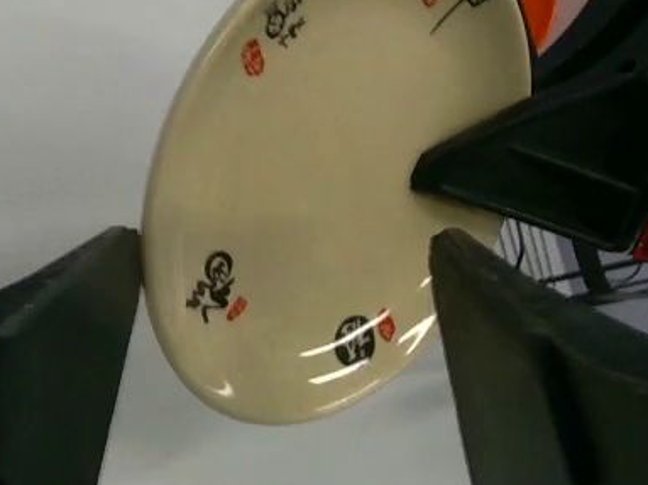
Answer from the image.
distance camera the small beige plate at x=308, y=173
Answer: ~191 mm.
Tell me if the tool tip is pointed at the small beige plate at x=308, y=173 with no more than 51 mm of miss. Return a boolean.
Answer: True
